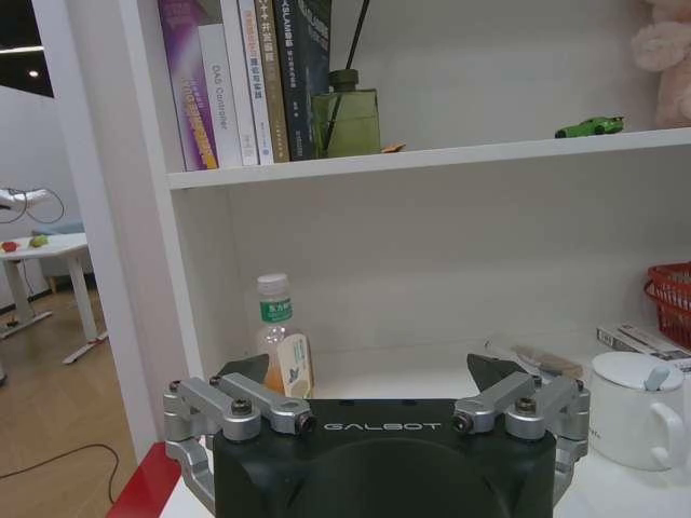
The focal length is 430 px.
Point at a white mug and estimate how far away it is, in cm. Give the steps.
Location: (637, 407)
Edge pixels: (637, 353), (637, 468)
Size in the image = 468 − 353 = 115 px
Physical size ≈ 12.2 cm
Depth = focal length × physical size / size in the image = 430 × 12.2 / 115 = 45.6 cm
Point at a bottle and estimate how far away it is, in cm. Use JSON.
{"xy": [283, 346], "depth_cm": 54.6}
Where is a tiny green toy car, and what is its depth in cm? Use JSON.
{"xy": [588, 127], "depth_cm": 55.2}
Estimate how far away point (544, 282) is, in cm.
76.5
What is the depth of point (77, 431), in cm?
196.5
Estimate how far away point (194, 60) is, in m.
0.51
